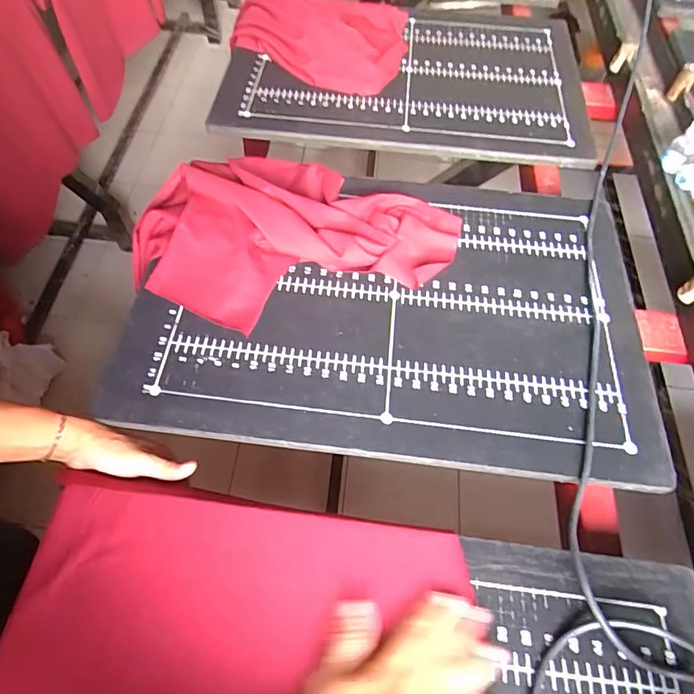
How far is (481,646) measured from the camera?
413 mm

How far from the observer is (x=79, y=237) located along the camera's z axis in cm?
171.9

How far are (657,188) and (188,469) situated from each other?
724 millimetres

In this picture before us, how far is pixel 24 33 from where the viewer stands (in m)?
1.053

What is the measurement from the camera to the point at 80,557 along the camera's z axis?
446mm

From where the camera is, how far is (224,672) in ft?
1.295

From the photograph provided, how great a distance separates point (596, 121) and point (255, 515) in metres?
0.860

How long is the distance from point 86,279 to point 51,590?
1601 millimetres

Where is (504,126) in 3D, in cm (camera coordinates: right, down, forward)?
(25.1, -35.2, 76.6)

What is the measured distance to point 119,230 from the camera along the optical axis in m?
1.737

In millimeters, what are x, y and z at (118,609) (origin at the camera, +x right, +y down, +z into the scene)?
(-202, 230, 426)

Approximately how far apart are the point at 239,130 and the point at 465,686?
0.759 metres

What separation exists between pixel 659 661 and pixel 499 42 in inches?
37.55

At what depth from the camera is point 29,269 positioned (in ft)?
5.370

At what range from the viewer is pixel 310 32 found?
833 mm

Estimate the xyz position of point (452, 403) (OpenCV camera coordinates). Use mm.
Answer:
(113, 60, 526)

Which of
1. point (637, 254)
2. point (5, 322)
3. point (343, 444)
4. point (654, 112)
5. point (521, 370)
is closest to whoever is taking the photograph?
point (343, 444)

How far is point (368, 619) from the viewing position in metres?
0.411

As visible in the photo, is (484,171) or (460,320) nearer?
(460,320)

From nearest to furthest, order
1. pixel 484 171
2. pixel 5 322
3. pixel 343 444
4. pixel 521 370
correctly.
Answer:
1. pixel 343 444
2. pixel 521 370
3. pixel 484 171
4. pixel 5 322

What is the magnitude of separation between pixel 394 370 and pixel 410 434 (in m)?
0.076

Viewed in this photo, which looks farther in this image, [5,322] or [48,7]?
[5,322]

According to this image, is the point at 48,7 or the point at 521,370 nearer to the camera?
the point at 521,370
